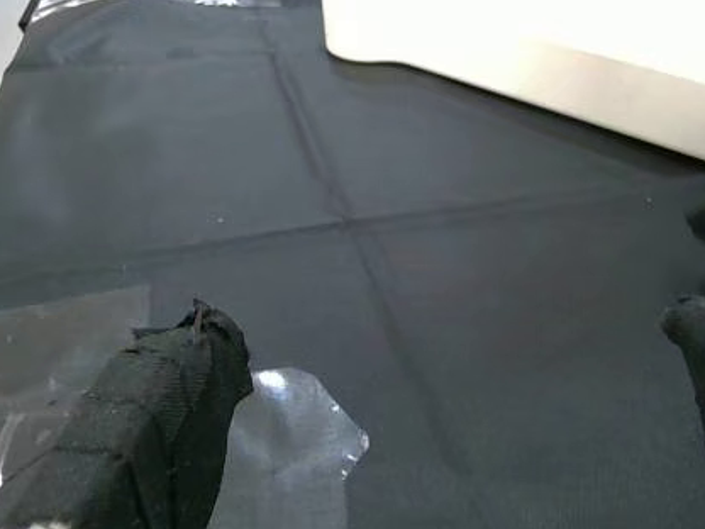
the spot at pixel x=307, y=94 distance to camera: 35.2 centimeters
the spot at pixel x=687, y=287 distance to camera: 22.1 centimeters
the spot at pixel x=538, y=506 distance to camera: 16.4 centimeters
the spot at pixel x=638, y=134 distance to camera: 30.8 centimeters
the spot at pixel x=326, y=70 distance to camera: 37.8 centimeters
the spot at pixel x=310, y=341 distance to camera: 21.0 centimeters
